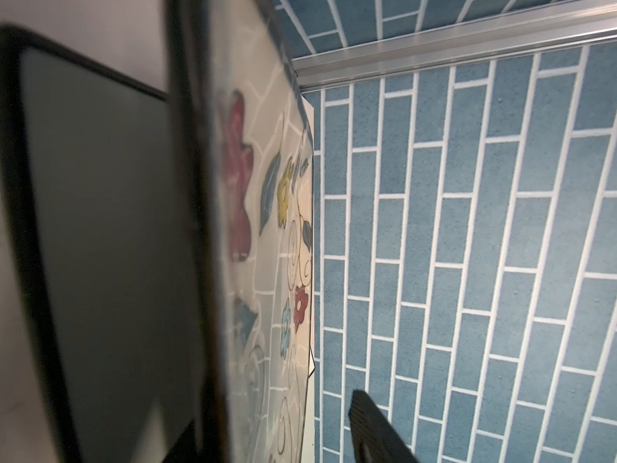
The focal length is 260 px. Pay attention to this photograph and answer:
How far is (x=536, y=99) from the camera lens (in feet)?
1.123

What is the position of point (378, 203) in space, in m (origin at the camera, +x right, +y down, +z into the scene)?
(0.102, -0.036, 0.403)

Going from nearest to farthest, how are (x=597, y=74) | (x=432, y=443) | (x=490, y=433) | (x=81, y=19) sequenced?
(x=81, y=19)
(x=597, y=74)
(x=490, y=433)
(x=432, y=443)

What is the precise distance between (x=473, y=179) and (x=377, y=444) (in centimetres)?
37.9

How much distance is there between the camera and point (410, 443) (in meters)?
0.443

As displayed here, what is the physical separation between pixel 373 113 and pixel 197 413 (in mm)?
405

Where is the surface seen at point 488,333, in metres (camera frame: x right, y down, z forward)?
(0.258, 0.139, 0.388)

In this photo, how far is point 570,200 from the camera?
345mm

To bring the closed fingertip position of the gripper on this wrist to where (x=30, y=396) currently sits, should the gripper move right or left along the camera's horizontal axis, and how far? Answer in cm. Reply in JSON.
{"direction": "left", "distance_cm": 7.8}

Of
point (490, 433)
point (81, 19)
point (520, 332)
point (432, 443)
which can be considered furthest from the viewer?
point (432, 443)

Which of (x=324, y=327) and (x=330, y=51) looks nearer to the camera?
(x=330, y=51)

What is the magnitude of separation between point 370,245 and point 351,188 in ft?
0.292

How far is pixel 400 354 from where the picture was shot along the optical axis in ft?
1.399

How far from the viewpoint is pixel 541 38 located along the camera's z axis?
32.8cm

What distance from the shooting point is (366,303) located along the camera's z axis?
0.430 metres

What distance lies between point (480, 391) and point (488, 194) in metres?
0.275

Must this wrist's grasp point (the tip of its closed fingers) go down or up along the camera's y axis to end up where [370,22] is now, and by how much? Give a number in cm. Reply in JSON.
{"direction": "up", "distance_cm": 27.0}

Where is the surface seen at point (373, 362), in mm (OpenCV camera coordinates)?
(109, 211, 441)

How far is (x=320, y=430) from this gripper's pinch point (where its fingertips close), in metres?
0.507

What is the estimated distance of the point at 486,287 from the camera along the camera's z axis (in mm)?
381

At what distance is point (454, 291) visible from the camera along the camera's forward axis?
1.287 ft

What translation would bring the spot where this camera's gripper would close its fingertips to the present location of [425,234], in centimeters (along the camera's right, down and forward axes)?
(17.6, -5.1, 30.3)

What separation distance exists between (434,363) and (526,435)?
156mm

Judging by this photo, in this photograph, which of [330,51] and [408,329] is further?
[408,329]

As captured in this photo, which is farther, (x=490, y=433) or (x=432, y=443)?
(x=432, y=443)

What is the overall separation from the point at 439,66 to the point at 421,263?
0.796 feet

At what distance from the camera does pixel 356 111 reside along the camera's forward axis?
1.289 feet
